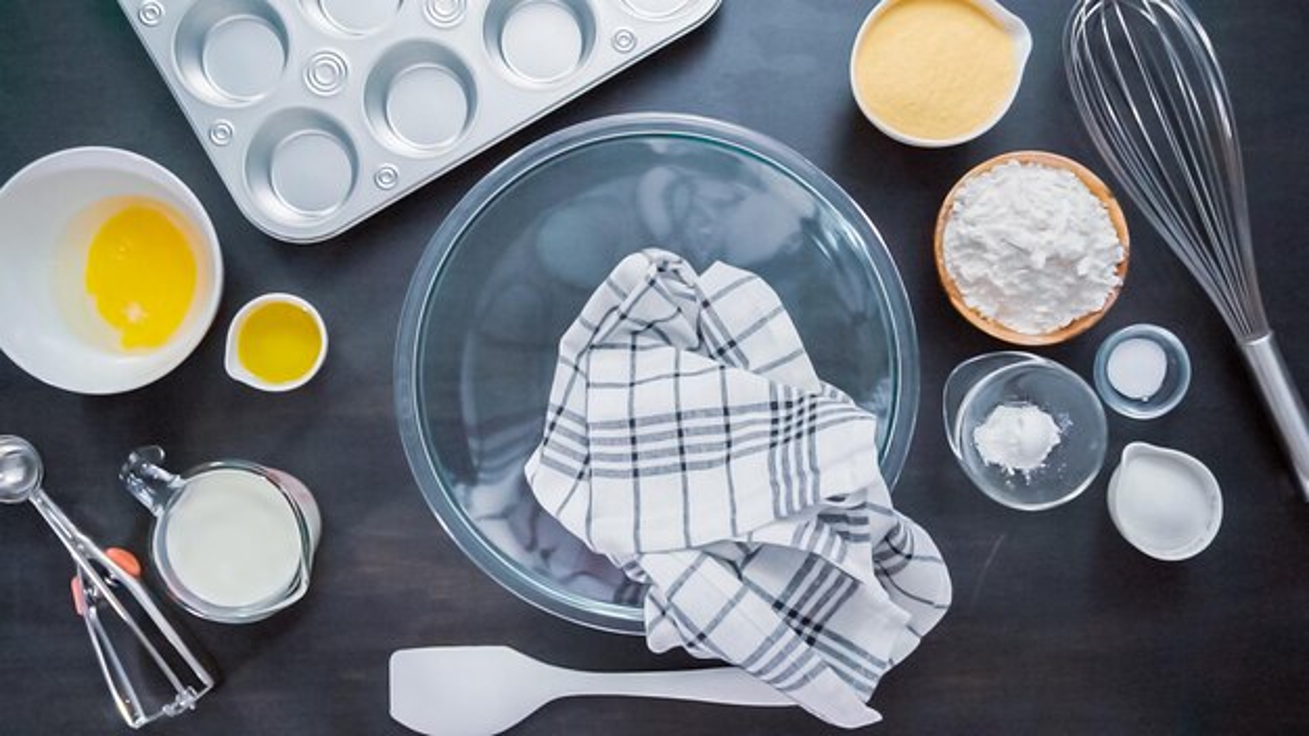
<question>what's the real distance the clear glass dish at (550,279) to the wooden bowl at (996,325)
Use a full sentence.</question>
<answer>Measured in 3D, the distance from the clear glass dish at (550,279) to the wooden bowl at (996,325) is 244mm.</answer>
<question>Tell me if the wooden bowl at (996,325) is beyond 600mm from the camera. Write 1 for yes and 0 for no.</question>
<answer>1</answer>
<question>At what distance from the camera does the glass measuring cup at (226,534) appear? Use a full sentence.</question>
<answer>The camera's distance to the glass measuring cup at (226,534) comes out to 967mm.</answer>
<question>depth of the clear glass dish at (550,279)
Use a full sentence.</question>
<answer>Measured from the camera, the clear glass dish at (550,279) is 974mm away.</answer>
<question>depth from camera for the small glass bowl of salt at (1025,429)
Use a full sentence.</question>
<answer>The distance between the lens and the small glass bowl of salt at (1025,429) is 958mm.</answer>
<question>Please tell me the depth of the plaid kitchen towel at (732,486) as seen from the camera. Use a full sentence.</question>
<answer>Relative to the camera, the plaid kitchen towel at (732,486) sits at a depth of 908mm.</answer>
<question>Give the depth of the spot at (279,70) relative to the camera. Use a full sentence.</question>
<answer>In camera coordinates, the spot at (279,70) has a depth of 996mm.</answer>
